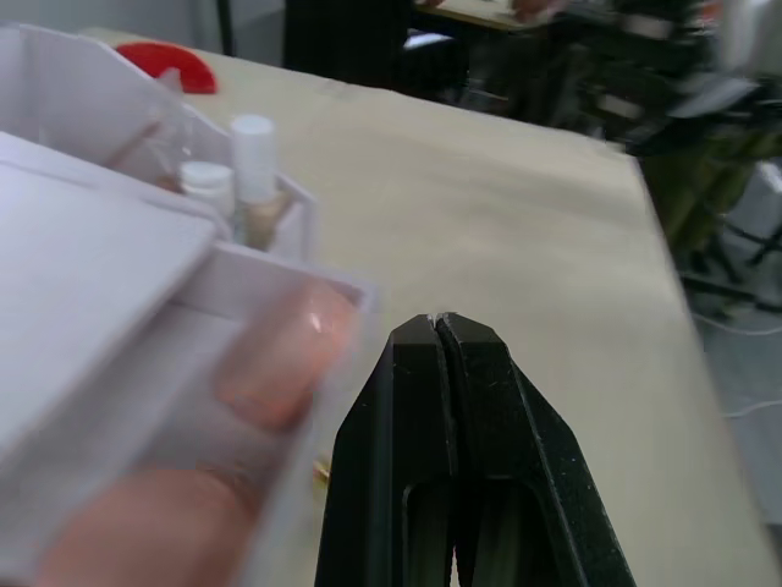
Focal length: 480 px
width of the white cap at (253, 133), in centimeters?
I'd say 2.3 cm.
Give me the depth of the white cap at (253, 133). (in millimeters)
The camera is 256 mm from the white cap at (253, 133).
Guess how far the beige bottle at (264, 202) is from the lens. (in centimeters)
That's 27.6 cm.
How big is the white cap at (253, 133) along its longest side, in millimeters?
Around 48 mm, longest side.
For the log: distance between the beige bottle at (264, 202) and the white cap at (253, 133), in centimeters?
About 3.9 cm.
